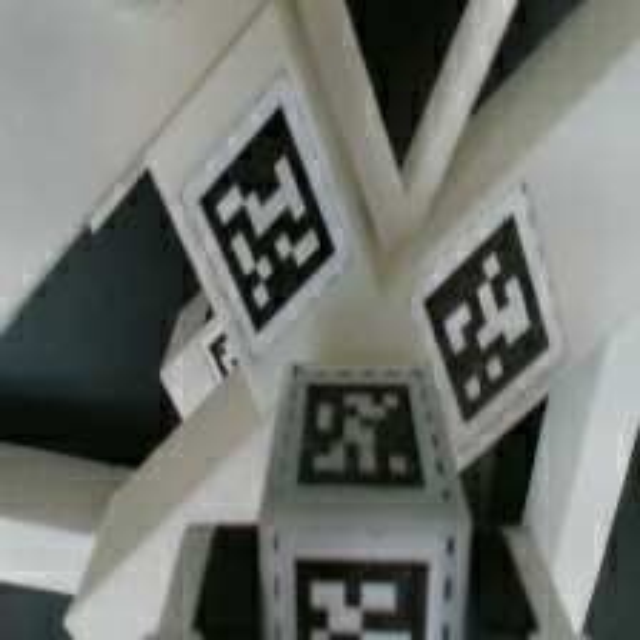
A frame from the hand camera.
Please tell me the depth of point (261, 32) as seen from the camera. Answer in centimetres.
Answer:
8.2 cm, roughly.
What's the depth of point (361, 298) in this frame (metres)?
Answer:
It's 0.094 m away.
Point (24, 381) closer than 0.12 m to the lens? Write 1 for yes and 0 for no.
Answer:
0
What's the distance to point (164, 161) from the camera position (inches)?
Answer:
It's about 3.4 in away.
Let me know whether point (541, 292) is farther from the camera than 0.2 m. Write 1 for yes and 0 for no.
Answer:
0
